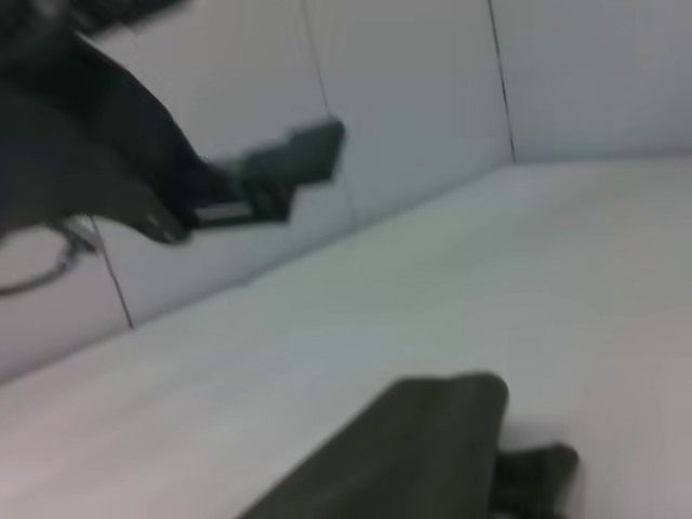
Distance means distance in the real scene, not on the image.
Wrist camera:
Input: What is the direct line distance between the spot at [224, 128] and the spot at [484, 313]?
Output: about 0.482 meters
Input: Depth to the spot at [537, 334], please.
Output: about 0.535 meters
Input: From this vantage point, how far off is the spot at [481, 341]?
Output: about 0.547 meters
